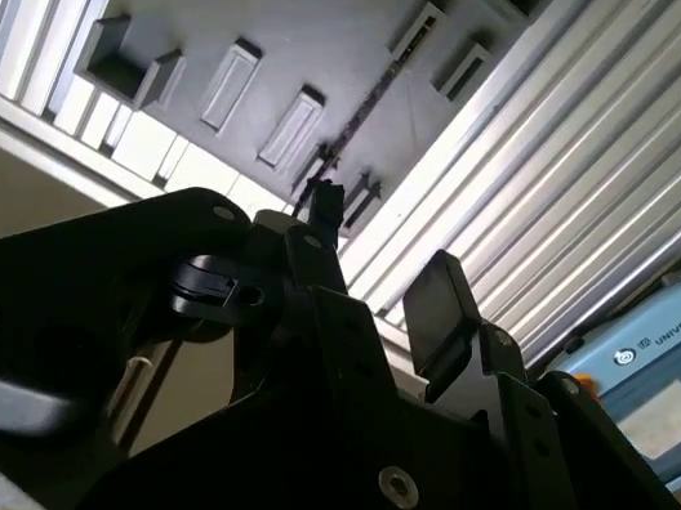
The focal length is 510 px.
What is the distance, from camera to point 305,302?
0.092m

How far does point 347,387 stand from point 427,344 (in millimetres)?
60

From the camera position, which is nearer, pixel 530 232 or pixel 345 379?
pixel 345 379

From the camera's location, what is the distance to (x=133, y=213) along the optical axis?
3.73 inches

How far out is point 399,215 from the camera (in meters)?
0.376

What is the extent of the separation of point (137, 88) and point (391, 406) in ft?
0.955

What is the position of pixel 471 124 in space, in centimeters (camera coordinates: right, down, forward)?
(8.8, -8.8, 34.0)

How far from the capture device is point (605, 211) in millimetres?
368

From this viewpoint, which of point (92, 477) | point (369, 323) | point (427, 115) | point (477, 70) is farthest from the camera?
point (427, 115)

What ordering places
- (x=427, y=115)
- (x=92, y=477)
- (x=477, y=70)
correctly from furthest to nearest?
(x=427, y=115), (x=477, y=70), (x=92, y=477)

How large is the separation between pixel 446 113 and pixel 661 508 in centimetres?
28.4

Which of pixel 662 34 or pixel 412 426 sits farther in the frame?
pixel 662 34

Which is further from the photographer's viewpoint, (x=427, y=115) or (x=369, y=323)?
(x=427, y=115)

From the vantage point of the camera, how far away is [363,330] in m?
0.089

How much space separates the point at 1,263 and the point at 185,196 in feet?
0.127

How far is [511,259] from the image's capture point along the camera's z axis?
389mm

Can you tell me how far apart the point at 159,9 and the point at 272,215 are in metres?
0.239

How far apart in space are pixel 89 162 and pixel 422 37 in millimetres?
239

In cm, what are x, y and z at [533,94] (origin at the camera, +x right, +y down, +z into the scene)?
(12.6, -10.5, 32.8)

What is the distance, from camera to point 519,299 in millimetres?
407

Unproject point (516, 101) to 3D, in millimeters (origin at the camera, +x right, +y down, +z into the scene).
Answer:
(116, -101, 331)

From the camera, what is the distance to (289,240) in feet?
0.367

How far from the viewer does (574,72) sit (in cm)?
32.1
